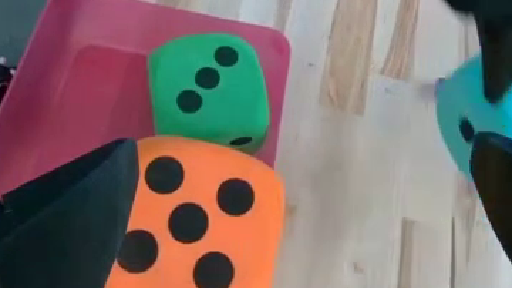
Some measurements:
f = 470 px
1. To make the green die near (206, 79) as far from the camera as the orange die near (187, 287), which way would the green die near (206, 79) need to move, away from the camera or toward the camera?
toward the camera
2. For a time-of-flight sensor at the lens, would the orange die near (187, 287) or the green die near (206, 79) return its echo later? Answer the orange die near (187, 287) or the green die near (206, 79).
the green die
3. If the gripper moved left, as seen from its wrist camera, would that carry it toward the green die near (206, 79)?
yes
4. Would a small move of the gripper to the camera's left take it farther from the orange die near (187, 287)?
no
